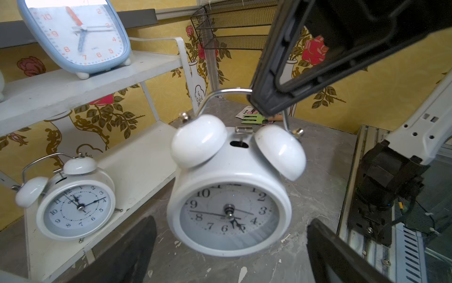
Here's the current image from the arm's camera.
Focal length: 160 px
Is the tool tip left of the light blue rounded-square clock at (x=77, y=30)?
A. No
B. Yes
A
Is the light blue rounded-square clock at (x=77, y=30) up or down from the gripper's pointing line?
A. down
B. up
B
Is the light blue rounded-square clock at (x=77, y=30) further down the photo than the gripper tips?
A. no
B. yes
A
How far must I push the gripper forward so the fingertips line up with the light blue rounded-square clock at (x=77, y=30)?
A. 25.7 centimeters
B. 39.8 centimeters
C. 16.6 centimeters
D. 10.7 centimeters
C
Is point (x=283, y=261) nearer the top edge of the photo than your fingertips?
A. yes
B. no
B
